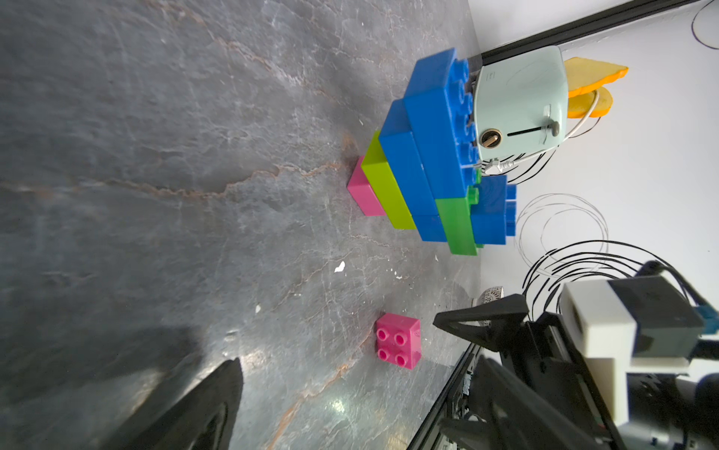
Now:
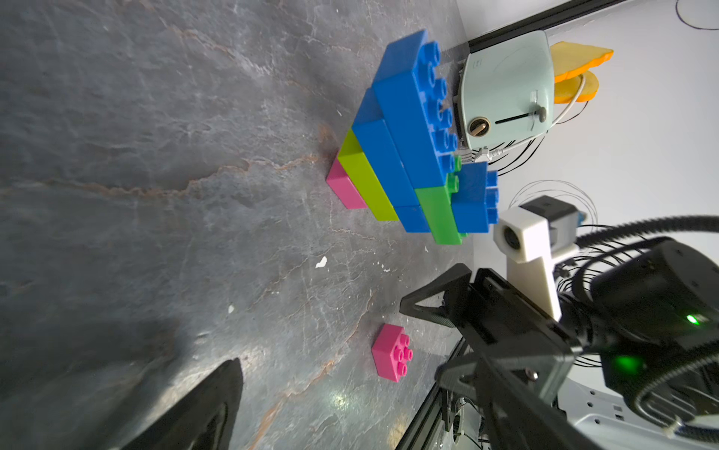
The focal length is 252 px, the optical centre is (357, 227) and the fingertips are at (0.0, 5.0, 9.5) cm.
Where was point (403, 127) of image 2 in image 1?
[430, 140]
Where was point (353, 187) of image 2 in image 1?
[373, 195]
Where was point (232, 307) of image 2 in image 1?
[259, 307]
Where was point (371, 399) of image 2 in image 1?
[380, 406]
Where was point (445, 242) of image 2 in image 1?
[460, 252]
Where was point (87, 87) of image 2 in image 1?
[145, 95]
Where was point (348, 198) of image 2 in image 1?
[367, 205]
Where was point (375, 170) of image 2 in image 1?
[397, 179]
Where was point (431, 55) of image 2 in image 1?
[461, 73]
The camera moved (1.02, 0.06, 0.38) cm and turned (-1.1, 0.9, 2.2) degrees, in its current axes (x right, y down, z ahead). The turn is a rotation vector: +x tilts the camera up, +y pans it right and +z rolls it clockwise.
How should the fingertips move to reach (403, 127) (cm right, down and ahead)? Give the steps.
Match in image 1: (430, 140)
Lens distortion: small
Corrected for the turn = (430, 140) rotated by (1.1, -0.9, -2.2) degrees = (423, 132)
Parallax in x = 423 - 403 = 20 px
Pixels from centre = 423 - 357 = 66 px
Depth = (focal length · move right - pixels from centre · move ahead) / parallax = (252 · 1.02 - 66 · 0.38) / 20 = (257.04 - 25.08) / 20 = 231.96 / 20 = 11.6 cm
Right of the camera ≈ 2.1 cm
Down from the camera ≈ -4.3 cm
From the fingertips = (right, down, depth) - fingertips = (2.1, -4.3, 11.6) - (0.0, 5.0, 9.5) = (2.1, -9.3, 2.1) cm
Is that point where the fingertips would close? no
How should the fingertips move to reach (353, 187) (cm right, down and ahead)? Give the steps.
Match in image 1: (373, 195)
Lens distortion: small
Corrected for the turn = (373, 195) rotated by (1.1, -0.9, -2.2) degrees = (368, 190)
Parallax in x = 368 - 353 = 15 px
Pixels from centre = 368 - 357 = 11 px
Depth = (focal length · move right - pixels from centre · move ahead) / parallax = (252 · 1.02 - 11 · 0.38) / 15 = (257.04 - 4.18) / 15 = 252.86 / 15 = 16.9 cm
Right of the camera ≈ -0.2 cm
Down from the camera ≈ -2.5 cm
From the fingertips = (right, down, depth) - fingertips = (-0.2, -2.5, 16.9) - (0.0, 5.0, 9.5) = (-0.2, -7.5, 7.4) cm
Is that point where the fingertips would close? no
